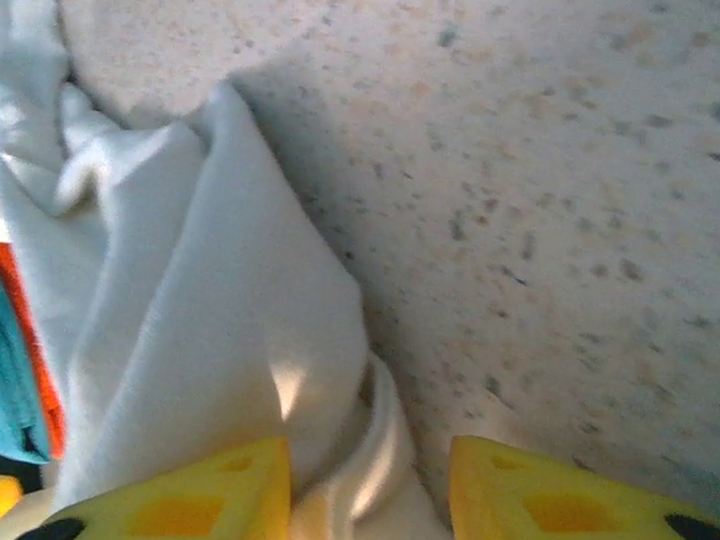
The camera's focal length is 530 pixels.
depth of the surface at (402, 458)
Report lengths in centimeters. roughly 11.1 cm
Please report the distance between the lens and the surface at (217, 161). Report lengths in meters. roughly 0.130 m
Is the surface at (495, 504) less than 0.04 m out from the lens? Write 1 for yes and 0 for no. 0
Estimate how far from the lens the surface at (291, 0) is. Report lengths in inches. roughly 5.4 in
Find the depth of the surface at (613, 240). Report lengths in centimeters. roughly 8.0 cm
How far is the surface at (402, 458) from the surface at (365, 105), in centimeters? roughly 7.8 cm
